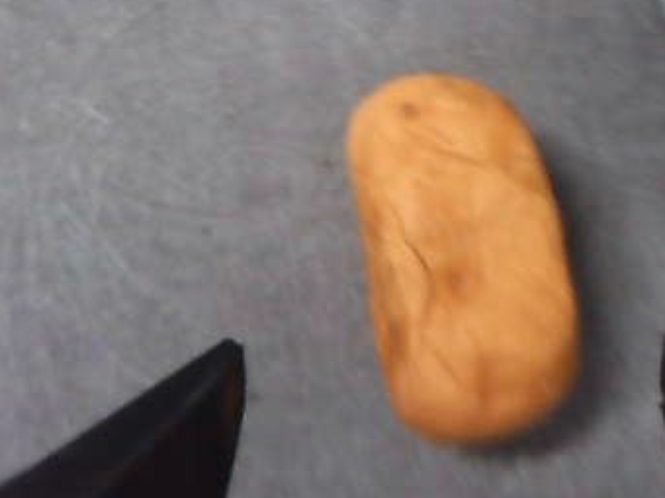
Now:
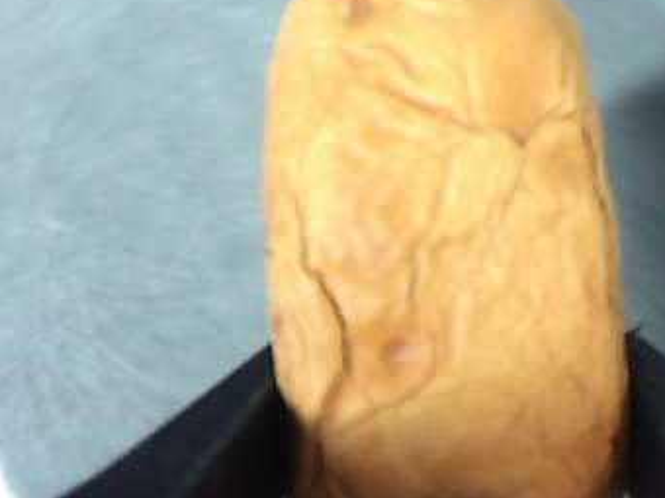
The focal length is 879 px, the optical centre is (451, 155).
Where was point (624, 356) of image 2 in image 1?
on the gripper
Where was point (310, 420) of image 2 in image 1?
moved
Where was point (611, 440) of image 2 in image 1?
moved
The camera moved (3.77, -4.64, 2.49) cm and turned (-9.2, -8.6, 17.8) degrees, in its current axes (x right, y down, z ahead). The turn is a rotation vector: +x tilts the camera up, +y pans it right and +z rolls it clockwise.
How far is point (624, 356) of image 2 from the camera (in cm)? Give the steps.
Match in image 1: it moves with the camera, so can't triangulate
Depth by eye ≈ 10.8 cm
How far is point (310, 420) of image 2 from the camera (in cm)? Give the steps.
Match in image 1: it moved, so can't triangulate
Depth by eye ≈ 9.9 cm
